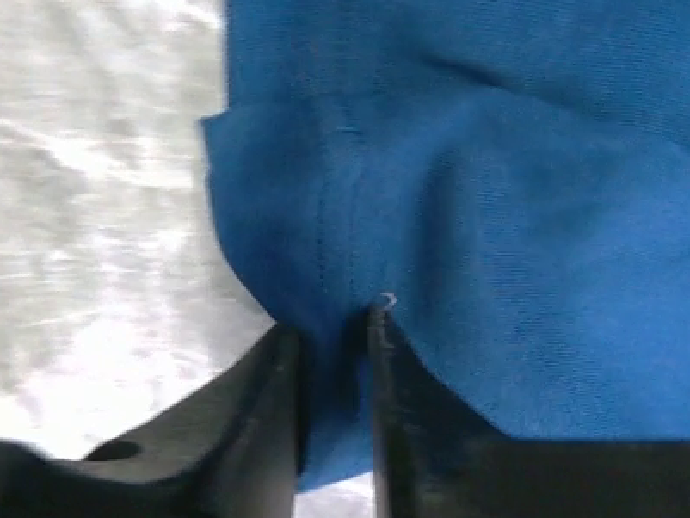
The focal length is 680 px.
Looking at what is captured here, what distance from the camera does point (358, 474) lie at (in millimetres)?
164

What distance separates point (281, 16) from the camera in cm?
11.7

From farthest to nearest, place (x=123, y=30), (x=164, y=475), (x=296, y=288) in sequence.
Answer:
(x=296, y=288) → (x=123, y=30) → (x=164, y=475)

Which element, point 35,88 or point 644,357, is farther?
point 644,357

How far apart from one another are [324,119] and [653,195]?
67mm

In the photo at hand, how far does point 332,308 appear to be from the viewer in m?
0.141

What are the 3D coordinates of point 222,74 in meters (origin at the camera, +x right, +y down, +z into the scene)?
(-0.022, -0.033, 0.122)

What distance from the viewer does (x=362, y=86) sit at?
4.86 inches

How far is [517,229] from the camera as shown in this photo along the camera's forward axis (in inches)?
5.43

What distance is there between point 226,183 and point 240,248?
14mm

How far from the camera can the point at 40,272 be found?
5.55 inches

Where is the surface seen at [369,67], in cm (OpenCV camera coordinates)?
(0.4, -3.5, 12.2)

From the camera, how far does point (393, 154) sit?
127 mm

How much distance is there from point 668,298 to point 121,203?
0.119m

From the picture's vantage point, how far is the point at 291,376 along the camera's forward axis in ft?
0.419

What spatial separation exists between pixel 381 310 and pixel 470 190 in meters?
0.030

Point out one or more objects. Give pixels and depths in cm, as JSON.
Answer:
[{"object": "t-shirt", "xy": [570, 176], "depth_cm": 13.1}]

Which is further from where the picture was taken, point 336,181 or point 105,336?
point 105,336
